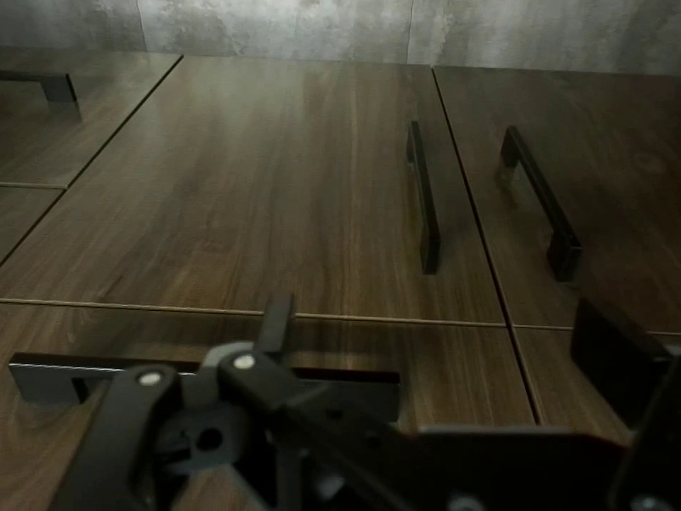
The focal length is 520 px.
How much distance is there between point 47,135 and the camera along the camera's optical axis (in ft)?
1.907

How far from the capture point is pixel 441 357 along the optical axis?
343 mm

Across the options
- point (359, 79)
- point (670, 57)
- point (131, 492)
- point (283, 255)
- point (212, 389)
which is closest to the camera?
point (131, 492)

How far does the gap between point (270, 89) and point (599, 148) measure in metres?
0.424

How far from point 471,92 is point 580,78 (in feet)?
0.628

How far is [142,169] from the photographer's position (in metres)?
0.532

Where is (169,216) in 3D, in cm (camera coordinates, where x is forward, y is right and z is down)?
(46.4, -15.3, -3.5)

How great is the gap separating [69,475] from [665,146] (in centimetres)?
69.1

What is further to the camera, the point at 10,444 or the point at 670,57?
the point at 670,57

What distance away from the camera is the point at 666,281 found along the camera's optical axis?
1.356 ft

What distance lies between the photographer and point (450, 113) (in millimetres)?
668

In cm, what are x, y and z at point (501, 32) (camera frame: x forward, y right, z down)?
(87.0, 26.7, -37.1)

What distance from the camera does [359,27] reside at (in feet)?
2.866

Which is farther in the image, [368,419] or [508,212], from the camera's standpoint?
[508,212]

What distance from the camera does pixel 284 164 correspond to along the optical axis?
550 mm

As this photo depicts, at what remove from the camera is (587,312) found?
153mm

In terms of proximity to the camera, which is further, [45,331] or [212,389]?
[45,331]

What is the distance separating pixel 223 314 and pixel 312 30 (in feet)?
2.168

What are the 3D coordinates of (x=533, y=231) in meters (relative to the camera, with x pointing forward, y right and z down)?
(0.462, 0.170, -0.022)

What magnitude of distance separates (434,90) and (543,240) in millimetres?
357

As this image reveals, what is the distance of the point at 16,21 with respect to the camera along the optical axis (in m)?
0.891

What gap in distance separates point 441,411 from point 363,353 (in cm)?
6.3

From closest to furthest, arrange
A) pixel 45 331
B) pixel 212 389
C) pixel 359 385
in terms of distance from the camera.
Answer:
pixel 212 389
pixel 359 385
pixel 45 331
